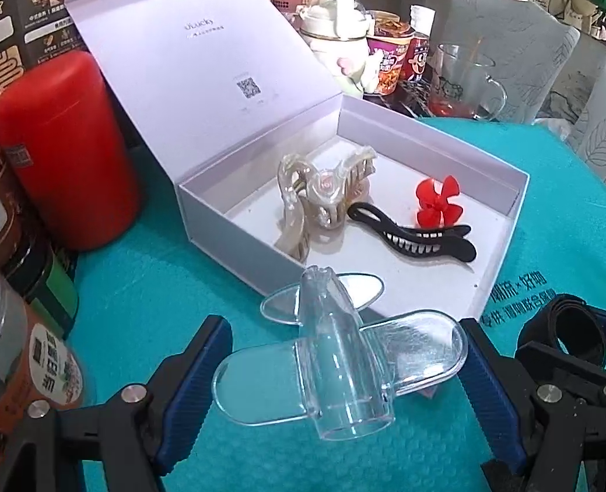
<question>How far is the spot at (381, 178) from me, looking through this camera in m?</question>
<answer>0.353 m</answer>
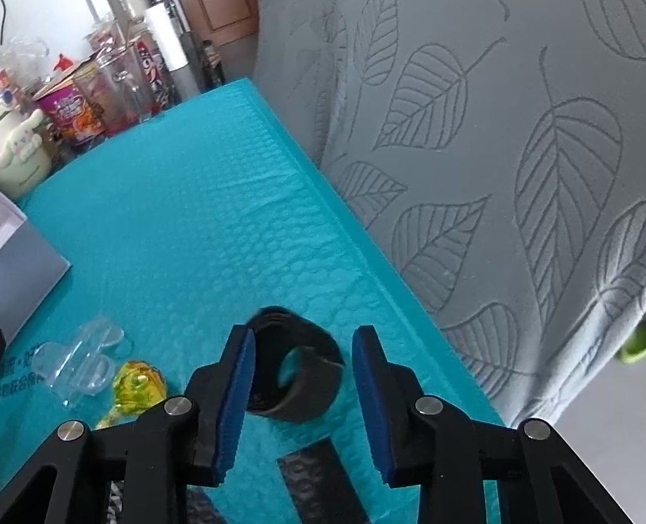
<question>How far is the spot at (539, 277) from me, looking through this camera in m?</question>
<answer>0.238 m</answer>
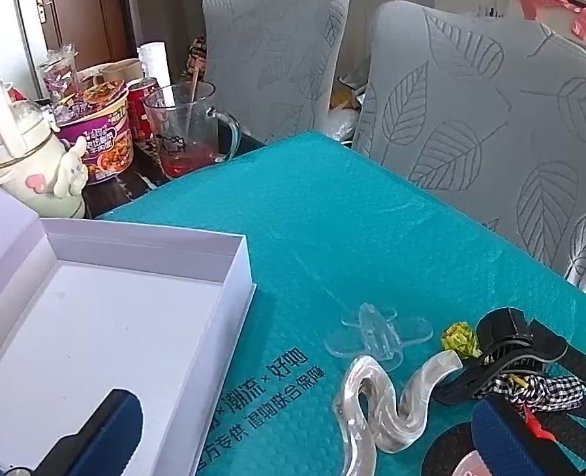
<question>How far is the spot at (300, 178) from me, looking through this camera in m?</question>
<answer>0.443 m</answer>
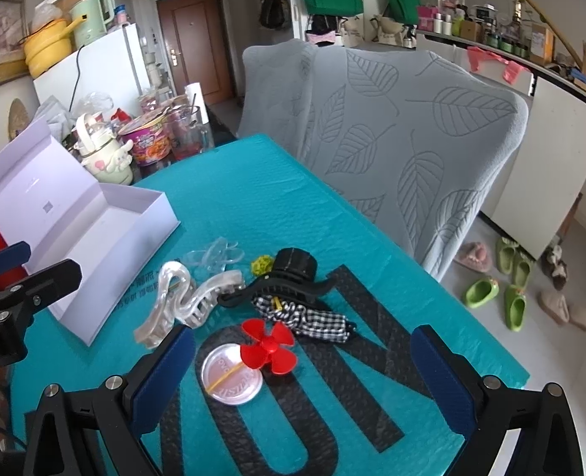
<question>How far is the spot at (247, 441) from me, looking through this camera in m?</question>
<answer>0.160 m</answer>
